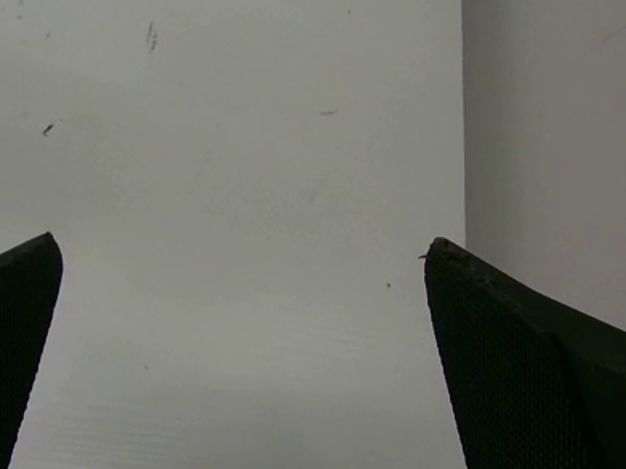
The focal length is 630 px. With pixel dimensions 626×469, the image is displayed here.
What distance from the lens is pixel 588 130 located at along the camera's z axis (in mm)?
446

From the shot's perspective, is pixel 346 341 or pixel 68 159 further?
pixel 346 341

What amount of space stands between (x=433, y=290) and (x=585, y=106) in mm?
361

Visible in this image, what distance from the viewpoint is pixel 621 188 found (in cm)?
43.8

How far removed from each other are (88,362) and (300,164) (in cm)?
16.4

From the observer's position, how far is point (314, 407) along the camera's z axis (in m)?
0.358

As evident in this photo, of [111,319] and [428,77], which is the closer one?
[111,319]

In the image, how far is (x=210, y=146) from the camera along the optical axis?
34.9cm

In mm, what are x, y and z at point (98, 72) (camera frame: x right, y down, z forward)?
(-115, -86, 321)

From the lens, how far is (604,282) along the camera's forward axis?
17.05 inches

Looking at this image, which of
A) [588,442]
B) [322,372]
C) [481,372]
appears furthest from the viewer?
[322,372]

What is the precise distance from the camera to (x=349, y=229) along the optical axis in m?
0.389

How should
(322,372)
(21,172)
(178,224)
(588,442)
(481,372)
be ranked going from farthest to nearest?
(322,372) > (178,224) > (21,172) > (481,372) > (588,442)

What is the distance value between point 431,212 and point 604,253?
4.68 inches

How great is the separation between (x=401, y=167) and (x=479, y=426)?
1.026 feet

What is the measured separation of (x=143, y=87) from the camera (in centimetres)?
33.3

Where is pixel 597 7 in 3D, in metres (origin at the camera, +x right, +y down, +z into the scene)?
(0.208, -0.167, 0.458)

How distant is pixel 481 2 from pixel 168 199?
31.9 cm

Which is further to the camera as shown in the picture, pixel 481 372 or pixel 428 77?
pixel 428 77

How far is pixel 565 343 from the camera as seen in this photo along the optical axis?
89 mm

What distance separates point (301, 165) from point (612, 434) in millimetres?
313

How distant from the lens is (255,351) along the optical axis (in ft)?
1.133

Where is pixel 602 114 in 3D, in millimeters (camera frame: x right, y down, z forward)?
(202, -85, 446)
